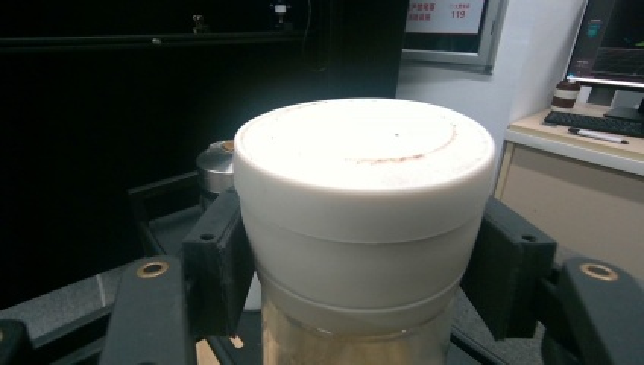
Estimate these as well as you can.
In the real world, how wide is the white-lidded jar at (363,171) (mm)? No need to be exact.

49 millimetres.

